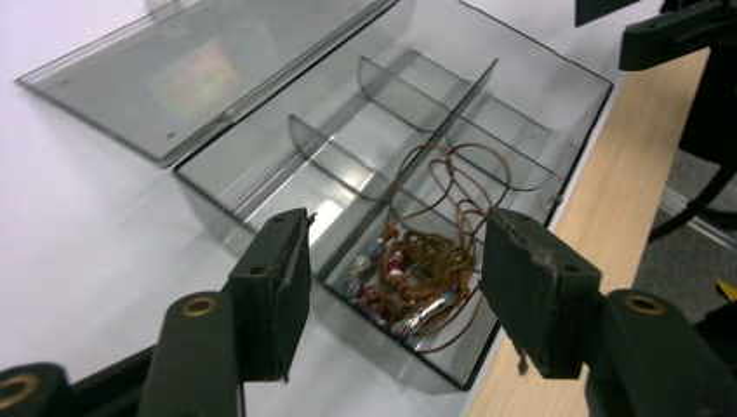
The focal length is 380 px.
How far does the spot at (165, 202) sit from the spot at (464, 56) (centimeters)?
About 19.3 cm.
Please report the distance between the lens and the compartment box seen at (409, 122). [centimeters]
About 22.3 cm.
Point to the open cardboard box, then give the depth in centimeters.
I can't answer that: there isn't an open cardboard box in the photo.
